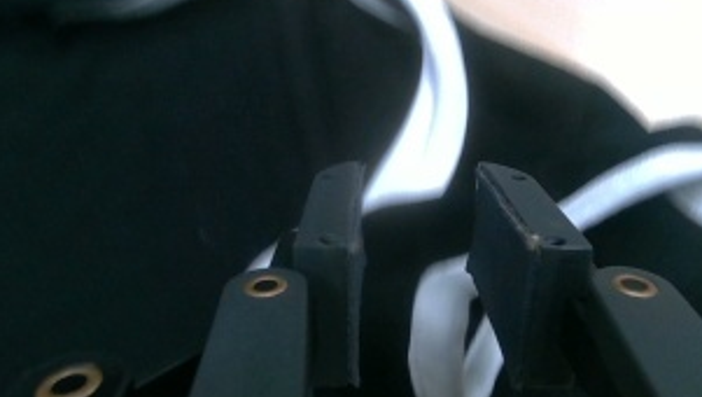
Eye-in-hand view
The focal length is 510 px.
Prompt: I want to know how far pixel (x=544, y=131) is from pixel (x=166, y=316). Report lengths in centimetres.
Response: 13.6

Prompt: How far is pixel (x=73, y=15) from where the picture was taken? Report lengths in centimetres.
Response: 20.3

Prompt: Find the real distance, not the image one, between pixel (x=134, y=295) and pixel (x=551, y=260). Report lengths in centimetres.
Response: 12.1

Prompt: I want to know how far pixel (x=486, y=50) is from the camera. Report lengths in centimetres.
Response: 19.2

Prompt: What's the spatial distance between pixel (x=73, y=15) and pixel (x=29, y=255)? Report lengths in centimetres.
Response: 10.3

